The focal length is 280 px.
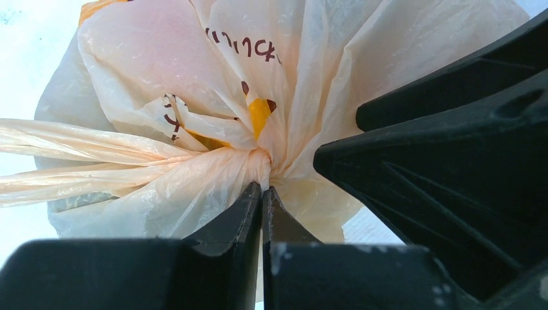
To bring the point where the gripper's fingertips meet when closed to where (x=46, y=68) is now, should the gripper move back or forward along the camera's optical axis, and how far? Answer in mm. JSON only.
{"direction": "forward", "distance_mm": 89}

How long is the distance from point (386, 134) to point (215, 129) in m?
0.08

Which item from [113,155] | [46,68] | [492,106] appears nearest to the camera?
[492,106]

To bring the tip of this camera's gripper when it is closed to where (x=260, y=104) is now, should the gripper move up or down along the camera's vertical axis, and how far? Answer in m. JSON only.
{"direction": "up", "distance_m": 0.042}

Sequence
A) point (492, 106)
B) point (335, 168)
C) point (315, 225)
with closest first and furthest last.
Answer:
point (492, 106) → point (335, 168) → point (315, 225)

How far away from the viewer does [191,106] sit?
0.14 m

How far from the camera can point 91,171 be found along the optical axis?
0.14 meters

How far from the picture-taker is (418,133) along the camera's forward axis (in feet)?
0.28

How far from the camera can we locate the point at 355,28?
0.13 meters

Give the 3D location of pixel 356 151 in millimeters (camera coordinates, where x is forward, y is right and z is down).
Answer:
(105, 32, -3)

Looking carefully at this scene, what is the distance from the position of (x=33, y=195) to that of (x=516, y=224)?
0.700ft

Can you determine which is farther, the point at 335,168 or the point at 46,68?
the point at 46,68

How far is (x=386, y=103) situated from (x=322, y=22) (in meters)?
0.05

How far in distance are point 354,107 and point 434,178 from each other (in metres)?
0.07

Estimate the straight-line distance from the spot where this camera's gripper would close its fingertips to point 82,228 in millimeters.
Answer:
102

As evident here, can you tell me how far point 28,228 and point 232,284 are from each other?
32.4 cm

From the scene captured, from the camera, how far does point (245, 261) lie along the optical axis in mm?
77

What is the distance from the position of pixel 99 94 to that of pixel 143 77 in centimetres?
2.5

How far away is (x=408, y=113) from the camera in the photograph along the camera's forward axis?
136 millimetres

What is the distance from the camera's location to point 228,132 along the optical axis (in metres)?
0.14

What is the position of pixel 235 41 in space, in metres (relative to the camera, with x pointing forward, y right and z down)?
(0.132, -0.017, -0.055)

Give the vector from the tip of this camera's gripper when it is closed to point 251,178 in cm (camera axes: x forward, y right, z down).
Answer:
(-1.2, -0.5, -0.7)

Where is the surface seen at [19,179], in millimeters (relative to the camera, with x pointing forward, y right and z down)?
(148, -136, 11)

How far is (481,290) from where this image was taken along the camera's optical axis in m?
0.09

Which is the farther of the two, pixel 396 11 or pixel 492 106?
pixel 396 11

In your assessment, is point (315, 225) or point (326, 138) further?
point (315, 225)

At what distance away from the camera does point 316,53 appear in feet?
0.42
